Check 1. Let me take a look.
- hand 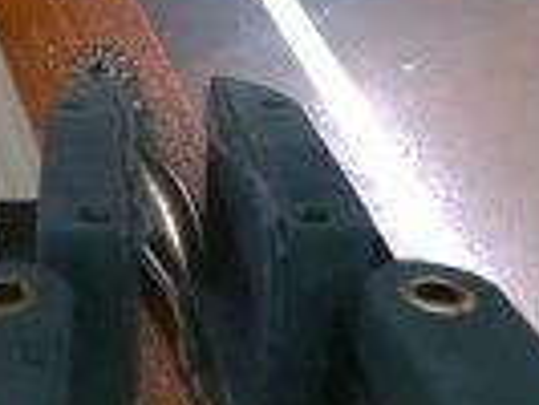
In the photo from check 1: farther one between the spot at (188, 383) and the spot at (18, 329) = The spot at (188, 383)
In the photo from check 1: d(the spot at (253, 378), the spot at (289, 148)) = 2.3 cm
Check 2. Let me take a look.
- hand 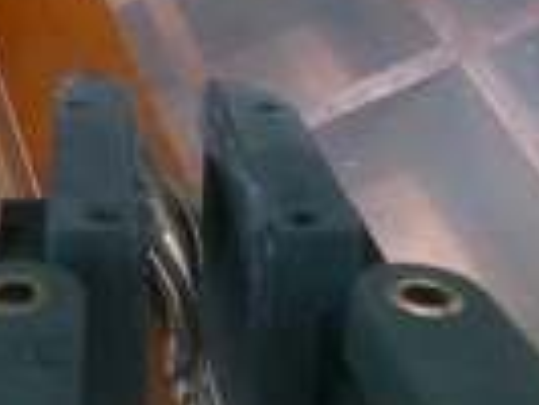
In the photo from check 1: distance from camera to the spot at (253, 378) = 8.6 cm
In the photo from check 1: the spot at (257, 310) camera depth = 8.4 cm
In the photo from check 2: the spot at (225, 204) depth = 9.2 cm
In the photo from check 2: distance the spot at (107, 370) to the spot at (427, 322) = 2.9 cm
